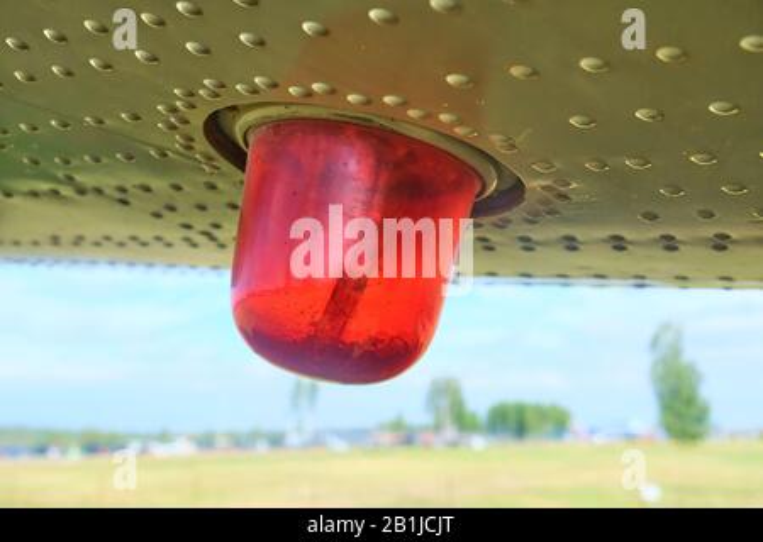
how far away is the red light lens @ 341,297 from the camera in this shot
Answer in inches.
23.1 inches
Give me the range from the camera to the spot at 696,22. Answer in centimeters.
46.3 centimeters
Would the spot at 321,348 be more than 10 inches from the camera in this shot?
Yep
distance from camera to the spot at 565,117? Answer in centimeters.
53.6 centimeters
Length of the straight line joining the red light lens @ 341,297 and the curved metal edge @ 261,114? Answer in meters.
0.081 meters
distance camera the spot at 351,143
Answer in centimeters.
58.6 centimeters
